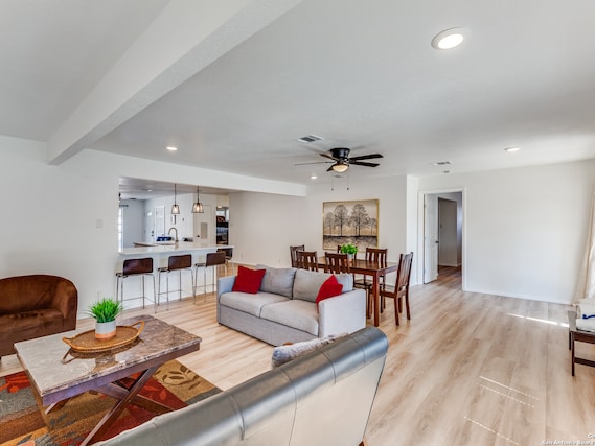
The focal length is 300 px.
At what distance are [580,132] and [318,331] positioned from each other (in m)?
3.68

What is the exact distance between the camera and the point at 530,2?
1422mm

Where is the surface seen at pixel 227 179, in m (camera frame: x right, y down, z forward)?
(-1.44, -0.90, 6.09)

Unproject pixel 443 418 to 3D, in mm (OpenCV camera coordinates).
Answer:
(1042, 1392, 2120)

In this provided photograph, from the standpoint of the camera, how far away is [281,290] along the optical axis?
3881 mm

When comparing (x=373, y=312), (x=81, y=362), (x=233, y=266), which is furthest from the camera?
(x=233, y=266)

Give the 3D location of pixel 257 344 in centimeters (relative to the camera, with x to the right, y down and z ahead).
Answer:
(-45, 138, 339)

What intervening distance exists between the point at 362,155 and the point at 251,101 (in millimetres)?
2456

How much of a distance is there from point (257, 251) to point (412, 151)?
6.15m

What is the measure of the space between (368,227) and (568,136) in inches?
155

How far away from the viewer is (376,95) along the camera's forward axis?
245 centimetres

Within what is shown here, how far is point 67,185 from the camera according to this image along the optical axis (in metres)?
4.07

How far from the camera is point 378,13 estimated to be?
1481 mm

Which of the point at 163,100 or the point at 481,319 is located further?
the point at 481,319

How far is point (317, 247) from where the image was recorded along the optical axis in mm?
7958

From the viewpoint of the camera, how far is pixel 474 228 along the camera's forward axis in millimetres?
5960

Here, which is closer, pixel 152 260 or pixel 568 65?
pixel 568 65

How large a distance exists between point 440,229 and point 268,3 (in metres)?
9.99

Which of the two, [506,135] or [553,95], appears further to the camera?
[506,135]

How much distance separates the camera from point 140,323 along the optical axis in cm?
236

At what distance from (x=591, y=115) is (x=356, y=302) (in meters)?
2.93

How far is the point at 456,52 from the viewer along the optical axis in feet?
6.03

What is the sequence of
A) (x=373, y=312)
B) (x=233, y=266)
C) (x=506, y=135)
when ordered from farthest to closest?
(x=233, y=266), (x=373, y=312), (x=506, y=135)
